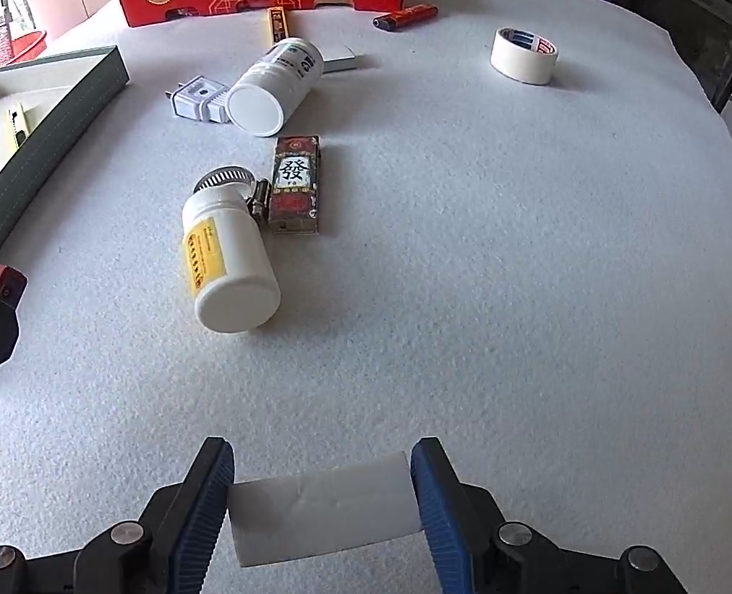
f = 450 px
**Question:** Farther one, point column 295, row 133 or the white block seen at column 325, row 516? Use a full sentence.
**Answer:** In terms of distance to the camera, between point column 295, row 133 and the white block seen at column 325, row 516 the larger belongs to point column 295, row 133.

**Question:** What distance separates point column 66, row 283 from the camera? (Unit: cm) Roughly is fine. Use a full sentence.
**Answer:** The camera is separated from point column 66, row 283 by 20 cm.

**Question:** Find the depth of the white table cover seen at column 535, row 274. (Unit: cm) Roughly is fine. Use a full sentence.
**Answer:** The white table cover seen at column 535, row 274 lies at roughly 21 cm from the camera.

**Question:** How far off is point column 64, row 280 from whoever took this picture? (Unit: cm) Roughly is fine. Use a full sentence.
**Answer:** Point column 64, row 280 is at a depth of 20 cm.

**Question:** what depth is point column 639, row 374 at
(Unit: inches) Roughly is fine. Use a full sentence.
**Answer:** The distance from the camera to point column 639, row 374 is 7 in.

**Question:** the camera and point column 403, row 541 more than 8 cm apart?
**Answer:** Yes.

